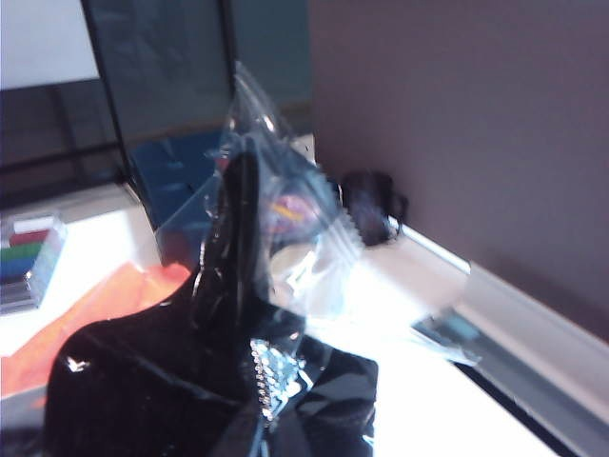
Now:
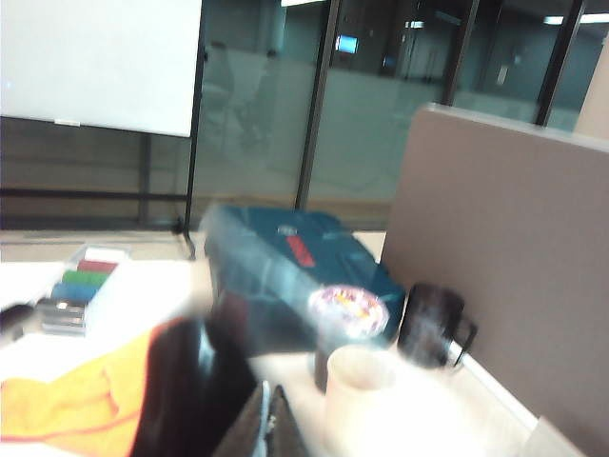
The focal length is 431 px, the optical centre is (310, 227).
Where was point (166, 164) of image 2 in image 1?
[85, 113]
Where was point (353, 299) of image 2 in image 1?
[285, 204]
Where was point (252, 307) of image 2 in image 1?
[192, 237]
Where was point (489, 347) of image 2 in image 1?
[421, 213]
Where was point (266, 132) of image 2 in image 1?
[182, 53]
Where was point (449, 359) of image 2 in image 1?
[390, 232]
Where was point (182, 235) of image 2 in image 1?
[127, 184]
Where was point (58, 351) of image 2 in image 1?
[16, 326]
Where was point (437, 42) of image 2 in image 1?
out of view
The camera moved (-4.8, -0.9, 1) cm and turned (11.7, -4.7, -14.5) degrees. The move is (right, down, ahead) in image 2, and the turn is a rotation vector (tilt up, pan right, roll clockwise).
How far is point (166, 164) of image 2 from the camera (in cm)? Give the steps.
Same point in image 1: (85, 113)
Lens distortion: small
Corrected for the turn = (85, 113) rotated by (-11.7, 4.7, 14.5) degrees = (158, 161)
Parallax in x = 158 - 166 = -8 px, too small to triangulate
Depth by eye ~ 255.2 cm
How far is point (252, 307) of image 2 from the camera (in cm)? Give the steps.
Same point in image 1: (192, 237)
Lens distortion: small
Corrected for the turn = (192, 237) rotated by (-11.7, 4.7, 14.5) degrees = (217, 299)
Parallax in x = 217 - 252 = -35 px
Pixels from centre = 217 - 310 = -93 px
Depth = (focal length * move right - pixels from centre * move ahead) / parallax = (431 * (-4.8) - (-93) * 1) / (-35) = (-2068.8 - (-93)) / (-35) = -1975.8 / (-35) = 56.5 cm
